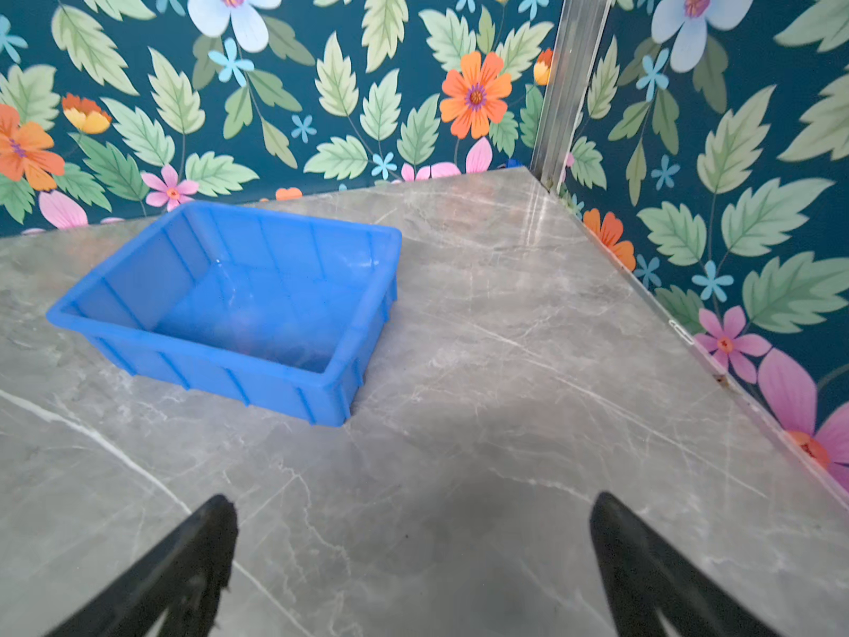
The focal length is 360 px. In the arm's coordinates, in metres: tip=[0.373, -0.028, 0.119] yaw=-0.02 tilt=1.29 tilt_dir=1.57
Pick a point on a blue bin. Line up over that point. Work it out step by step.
Blue bin: pixel (242, 301)
Where the gripper would land: (411, 600)
Gap right in the image ≈ -0.136 m
Gap up in the image ≈ 0.188 m
Image right, in the arm's axes = (cos(yaw), sin(yaw)) = (cos(-0.02), sin(-0.02)) = (1.000, -0.020)
Image up, in the arm's axes = (-sin(yaw), cos(yaw)) = (0.020, 1.000)
Move = gap right × image right + gap up × image up = -0.136 × (1.000, -0.020) + 0.188 × (0.020, 1.000) = (-0.132, 0.191) m
Goal = tip + move = (0.373, -0.028) + (-0.132, 0.191) = (0.241, 0.163) m
Length of the move = √((-0.132)² + 0.191²) = 0.232 m
Lined up before the move (within 0.02 m)? 0.232 ≥ 0.02, so no
